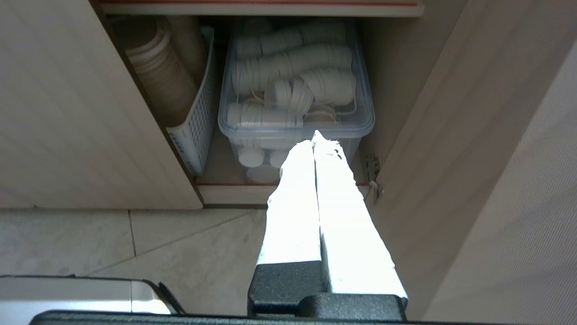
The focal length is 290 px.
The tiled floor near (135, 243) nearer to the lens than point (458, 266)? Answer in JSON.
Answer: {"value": false}
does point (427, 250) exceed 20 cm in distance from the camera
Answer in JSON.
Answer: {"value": true}
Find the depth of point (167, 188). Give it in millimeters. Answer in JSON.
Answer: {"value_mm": 643}
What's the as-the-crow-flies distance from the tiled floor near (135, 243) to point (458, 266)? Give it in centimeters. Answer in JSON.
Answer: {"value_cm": 72.3}
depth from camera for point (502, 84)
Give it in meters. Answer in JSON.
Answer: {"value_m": 0.262}
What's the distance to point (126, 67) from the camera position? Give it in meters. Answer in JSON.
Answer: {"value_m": 0.366}
